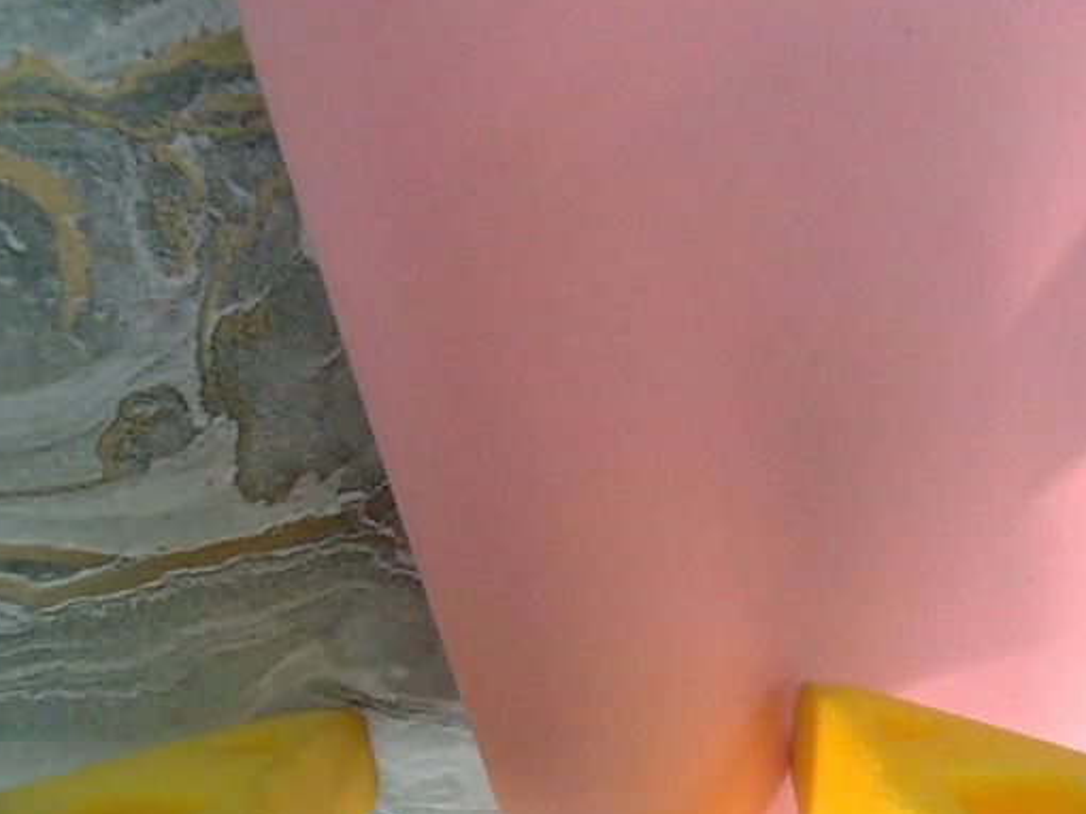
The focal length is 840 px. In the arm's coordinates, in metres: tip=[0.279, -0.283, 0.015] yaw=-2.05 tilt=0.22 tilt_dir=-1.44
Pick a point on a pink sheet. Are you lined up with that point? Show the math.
Pink sheet: at (774, 248)
Where the gripper would land: (567, 733)
Gap right in the picture ~ 0.020 m
Gap up in the picture ~ 0.053 m
Picture right, in the arm's axes = (cos(yaw), sin(yaw)) = (cos(-2.05), sin(-2.05)) = (-0.461, -0.887)
Picture up, in the arm's axes = (-sin(yaw), cos(yaw)) = (0.887, -0.461)
Move = gap right * picture right + gap up * picture up = 0.020 * (-0.461, -0.887) + 0.053 * (0.887, -0.461) = (0.038, -0.042) m
New position = tip + move = (0.279, -0.283) + (0.038, -0.042) = (0.317, -0.325) m
Length of the move = sqrt(0.038**2 + (-0.042)**2) = 0.057 m
Lined up (within 0.02 m)? 0.057 >= 0.02, so no
